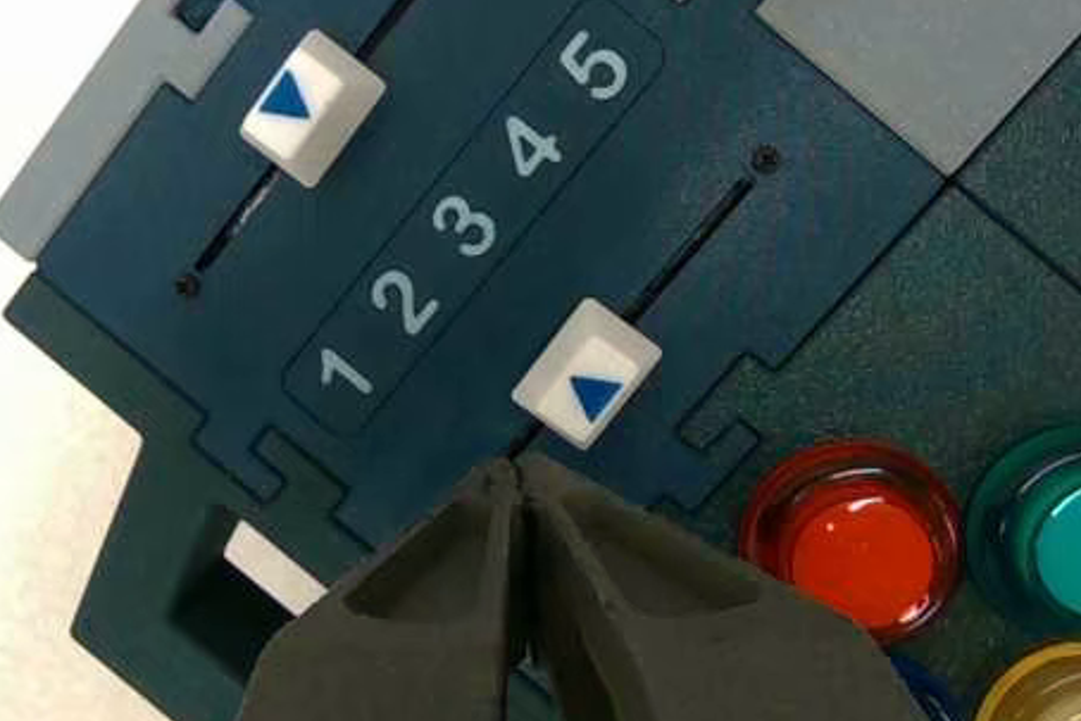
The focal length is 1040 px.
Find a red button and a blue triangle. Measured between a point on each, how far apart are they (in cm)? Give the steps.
Red button: pixel (848, 529), depth ≈ 15.2 cm
Blue triangle: pixel (596, 391), depth ≈ 14.5 cm
Difference across the image ≈ 4.4 cm
Depth difference = 15.2 − 14.5 = 0.7 cm
Distance = √(difference across the image² + depth difference²) = √(4.4² + 0.7²) = 4.5 cm
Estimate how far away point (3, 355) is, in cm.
26.3
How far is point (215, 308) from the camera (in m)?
0.166
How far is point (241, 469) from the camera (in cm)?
16.9
